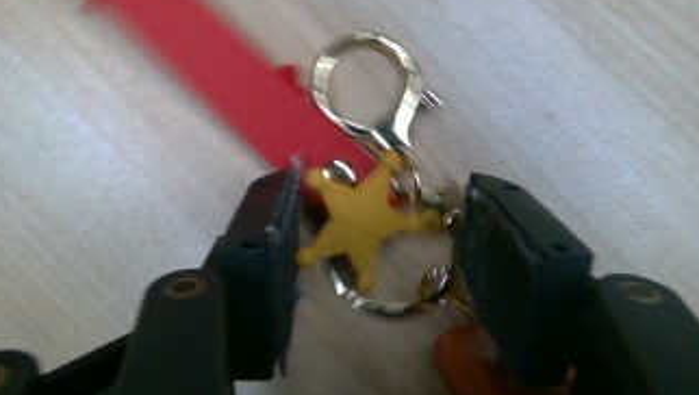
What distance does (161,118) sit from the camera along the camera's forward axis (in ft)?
0.354

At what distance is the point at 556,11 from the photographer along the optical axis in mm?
109

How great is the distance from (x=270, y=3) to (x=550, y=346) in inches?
3.56

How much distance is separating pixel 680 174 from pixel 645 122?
0.015 metres

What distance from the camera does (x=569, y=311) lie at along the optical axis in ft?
0.231

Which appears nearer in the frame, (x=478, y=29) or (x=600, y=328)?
(x=600, y=328)

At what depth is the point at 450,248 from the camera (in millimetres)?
111

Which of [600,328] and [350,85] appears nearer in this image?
[600,328]

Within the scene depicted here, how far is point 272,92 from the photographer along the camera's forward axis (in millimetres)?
105

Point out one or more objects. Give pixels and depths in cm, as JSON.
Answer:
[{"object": "yellow star charm", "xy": [357, 224], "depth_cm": 10.6}, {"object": "silver clasp", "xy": [367, 85], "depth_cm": 10.9}, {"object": "red strap", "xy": [198, 37], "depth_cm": 10.5}, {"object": "brown tag", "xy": [496, 391], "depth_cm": 8.2}]

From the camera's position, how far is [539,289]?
0.227 feet

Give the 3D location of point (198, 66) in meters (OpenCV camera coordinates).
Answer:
(-0.034, -0.030, 0.105)

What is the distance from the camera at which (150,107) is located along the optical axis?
10.8cm

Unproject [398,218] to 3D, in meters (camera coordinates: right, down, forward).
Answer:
(0.011, 0.005, 0.107)

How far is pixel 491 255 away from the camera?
82 mm

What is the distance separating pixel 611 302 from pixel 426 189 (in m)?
0.051

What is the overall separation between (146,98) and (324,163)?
1.73 inches

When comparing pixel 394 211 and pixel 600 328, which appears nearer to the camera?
pixel 600 328
